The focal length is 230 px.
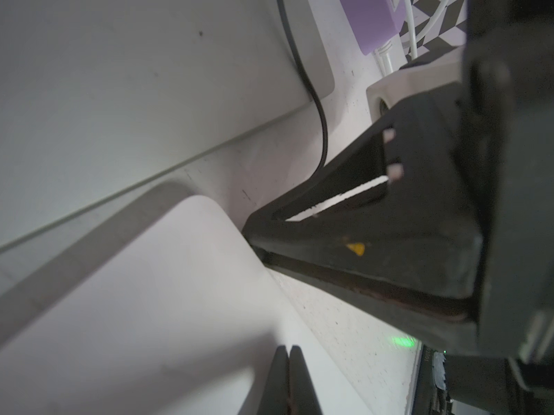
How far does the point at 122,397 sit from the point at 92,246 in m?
0.039

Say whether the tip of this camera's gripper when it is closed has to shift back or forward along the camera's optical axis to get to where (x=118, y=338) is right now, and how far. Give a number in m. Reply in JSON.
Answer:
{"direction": "back", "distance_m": 0.035}

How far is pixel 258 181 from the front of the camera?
11.2 centimetres

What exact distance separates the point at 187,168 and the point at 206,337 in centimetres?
5.5

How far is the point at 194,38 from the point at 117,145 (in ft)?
0.168

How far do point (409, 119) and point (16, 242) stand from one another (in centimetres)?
10.4

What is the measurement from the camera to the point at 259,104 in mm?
113

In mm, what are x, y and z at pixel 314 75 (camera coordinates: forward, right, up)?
(157, 24, 81)

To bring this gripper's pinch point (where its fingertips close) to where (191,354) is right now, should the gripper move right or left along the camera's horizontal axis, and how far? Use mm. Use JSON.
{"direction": "left", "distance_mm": 26}

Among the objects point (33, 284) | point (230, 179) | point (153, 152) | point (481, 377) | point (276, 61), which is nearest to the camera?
point (33, 284)

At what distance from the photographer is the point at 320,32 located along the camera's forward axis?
0.578 feet

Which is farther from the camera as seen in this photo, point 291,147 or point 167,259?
point 291,147

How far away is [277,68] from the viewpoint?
0.420 feet

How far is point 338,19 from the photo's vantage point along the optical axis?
207 millimetres

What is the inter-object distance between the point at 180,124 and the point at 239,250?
1.87 inches

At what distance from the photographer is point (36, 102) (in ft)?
0.174

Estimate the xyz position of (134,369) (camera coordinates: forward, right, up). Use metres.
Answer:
(0.061, -0.039, -0.042)

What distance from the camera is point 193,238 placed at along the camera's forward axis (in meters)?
0.077

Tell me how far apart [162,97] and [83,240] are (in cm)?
4.6

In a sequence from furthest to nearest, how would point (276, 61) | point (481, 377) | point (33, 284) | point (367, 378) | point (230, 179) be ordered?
point (481, 377) > point (367, 378) > point (276, 61) > point (230, 179) > point (33, 284)

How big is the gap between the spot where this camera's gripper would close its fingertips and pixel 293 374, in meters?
0.020

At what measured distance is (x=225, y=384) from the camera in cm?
8.0

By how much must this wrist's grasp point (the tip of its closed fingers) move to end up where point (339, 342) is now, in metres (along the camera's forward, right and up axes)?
(0.052, 0.041, -0.025)

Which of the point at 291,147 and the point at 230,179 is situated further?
the point at 291,147

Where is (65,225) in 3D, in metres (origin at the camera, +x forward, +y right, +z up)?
(0.056, -0.052, -0.004)

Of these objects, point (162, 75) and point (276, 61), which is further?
point (276, 61)

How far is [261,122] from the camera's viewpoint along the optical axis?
11.3 centimetres
